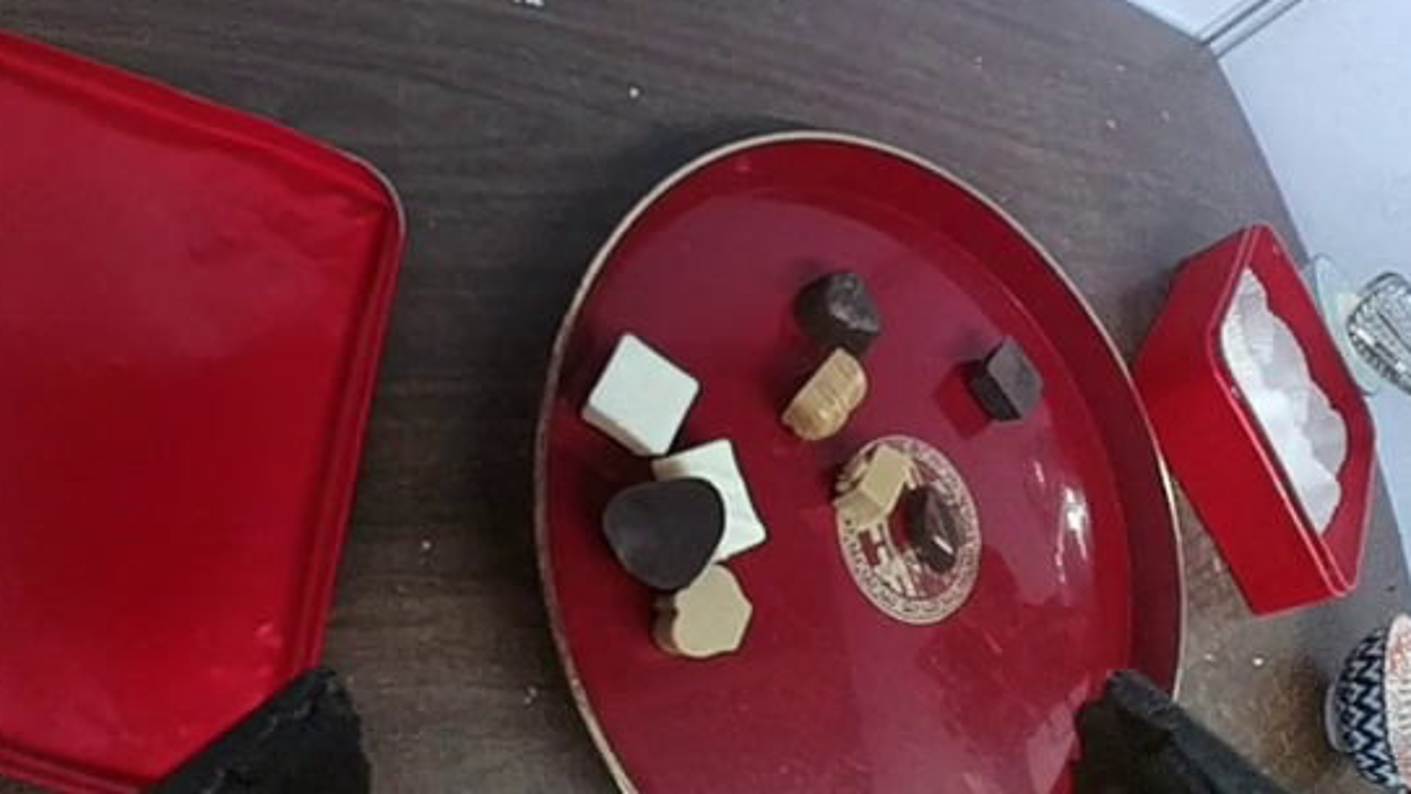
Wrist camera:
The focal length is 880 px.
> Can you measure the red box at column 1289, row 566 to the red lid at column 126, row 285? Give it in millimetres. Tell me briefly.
~530 millimetres
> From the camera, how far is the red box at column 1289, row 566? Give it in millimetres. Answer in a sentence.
The camera is 387 millimetres from the red box at column 1289, row 566.
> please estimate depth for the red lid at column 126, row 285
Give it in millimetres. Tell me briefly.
Maybe 201 millimetres.
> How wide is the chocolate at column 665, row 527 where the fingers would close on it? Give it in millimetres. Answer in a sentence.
That'd be about 33 millimetres.
